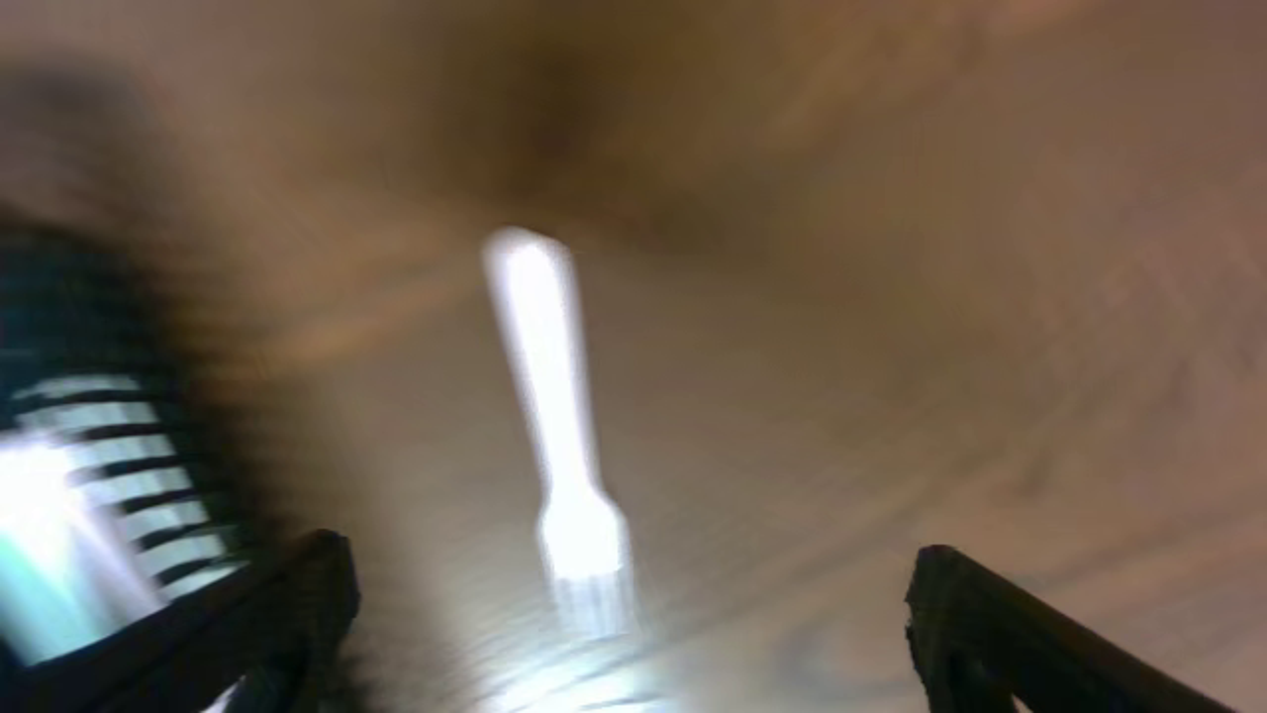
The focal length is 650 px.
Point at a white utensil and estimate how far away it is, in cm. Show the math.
Position in the image: (583, 533)
Opposite edges: (523, 231), (602, 635)
Size in the image = √((602 − 523)² + (635 − 231)²) = 412 px
Actual size ≈ 16.6 cm
Distance = focal length × actual size / size in the image = 650 × 16.6 / 412 = 26.2 cm
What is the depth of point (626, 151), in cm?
26.5
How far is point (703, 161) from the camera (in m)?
0.267
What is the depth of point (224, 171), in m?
0.258
